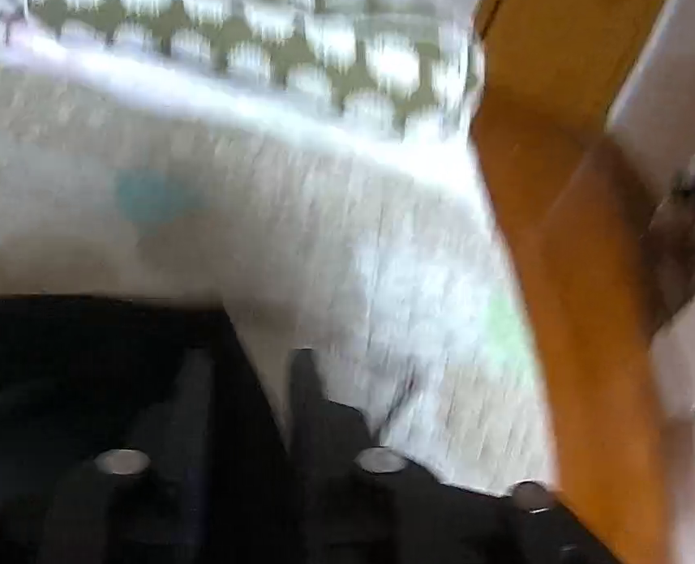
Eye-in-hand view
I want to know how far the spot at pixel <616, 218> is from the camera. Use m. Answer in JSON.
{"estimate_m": 1.89}
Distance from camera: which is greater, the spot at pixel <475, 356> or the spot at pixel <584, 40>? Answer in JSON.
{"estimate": "spot at pixel <584, 40>"}
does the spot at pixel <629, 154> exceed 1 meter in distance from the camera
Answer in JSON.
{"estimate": true}
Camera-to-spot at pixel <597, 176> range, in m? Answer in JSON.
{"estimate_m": 2.13}
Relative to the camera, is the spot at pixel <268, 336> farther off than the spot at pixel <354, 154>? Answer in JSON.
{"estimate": false}
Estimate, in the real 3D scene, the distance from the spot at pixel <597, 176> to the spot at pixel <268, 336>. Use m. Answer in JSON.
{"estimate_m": 2.32}
